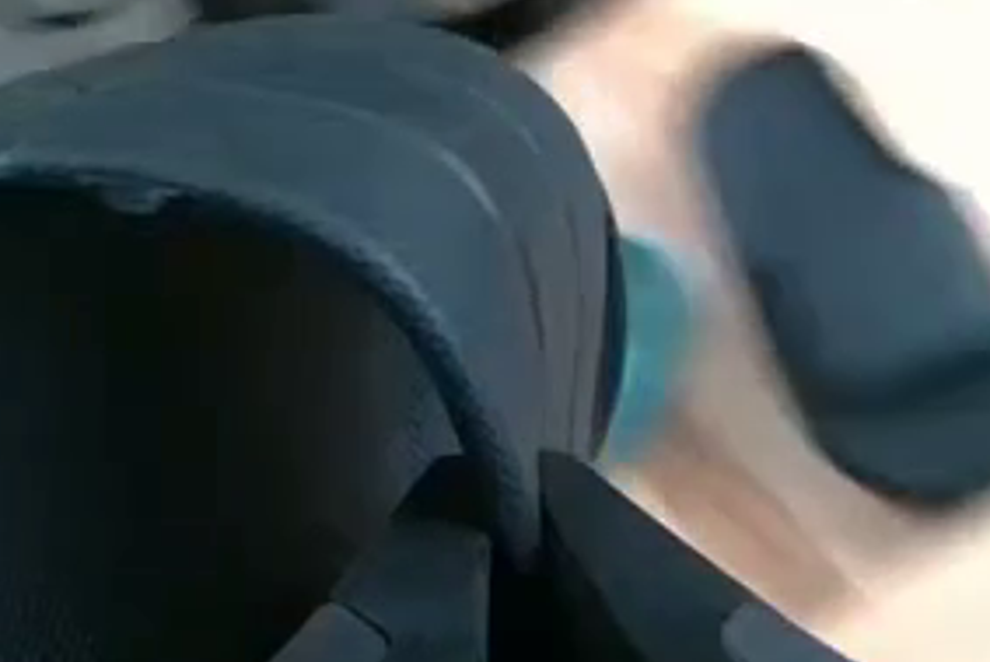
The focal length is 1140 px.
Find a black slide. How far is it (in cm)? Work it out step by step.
Position in the image: (900, 345)
Edges: (766, 326), (969, 224)
Span in the image = √((969 - 766)² + (326 - 224)²) = 227 px
Physical span ≈ 8.6 cm
Distance = focal length × physical span / span in the image = 1140 × 8.6 / 227 = 43.2 cm
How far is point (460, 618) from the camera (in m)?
0.072
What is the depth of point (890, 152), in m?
0.473
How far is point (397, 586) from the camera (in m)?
0.077
